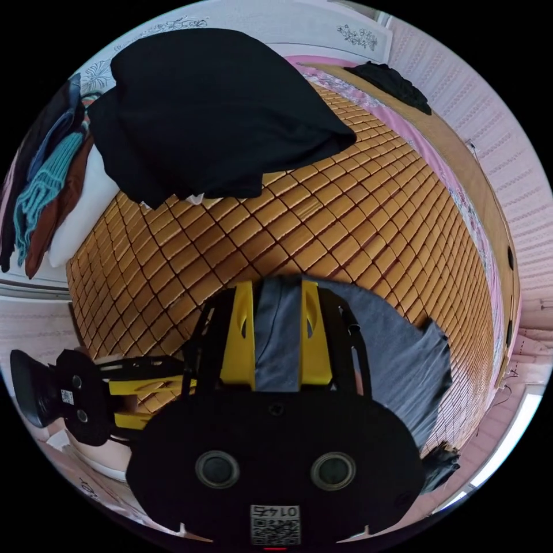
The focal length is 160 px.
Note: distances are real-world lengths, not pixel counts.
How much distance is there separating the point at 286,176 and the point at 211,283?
158 millimetres

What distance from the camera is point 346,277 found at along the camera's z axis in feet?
0.553

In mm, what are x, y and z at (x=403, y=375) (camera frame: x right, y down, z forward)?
(180, 131, 160)

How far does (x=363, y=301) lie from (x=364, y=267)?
0.039 metres

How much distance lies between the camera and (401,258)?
0.174 metres

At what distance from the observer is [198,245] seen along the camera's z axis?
0.167m

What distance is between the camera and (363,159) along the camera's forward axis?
190 millimetres

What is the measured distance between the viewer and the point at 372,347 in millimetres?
162

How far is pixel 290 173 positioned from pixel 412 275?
0.214m

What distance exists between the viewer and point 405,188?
0.189 meters

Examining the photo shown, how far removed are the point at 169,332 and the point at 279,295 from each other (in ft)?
0.434

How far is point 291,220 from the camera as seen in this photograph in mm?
172

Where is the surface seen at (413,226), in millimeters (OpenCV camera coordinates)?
(207, -83, 181)

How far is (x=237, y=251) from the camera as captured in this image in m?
0.168

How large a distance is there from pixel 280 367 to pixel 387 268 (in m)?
0.172

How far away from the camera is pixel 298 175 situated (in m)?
0.179

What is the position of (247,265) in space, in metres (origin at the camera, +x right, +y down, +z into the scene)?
(-0.029, -0.018, 0.167)

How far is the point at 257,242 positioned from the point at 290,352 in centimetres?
12.0
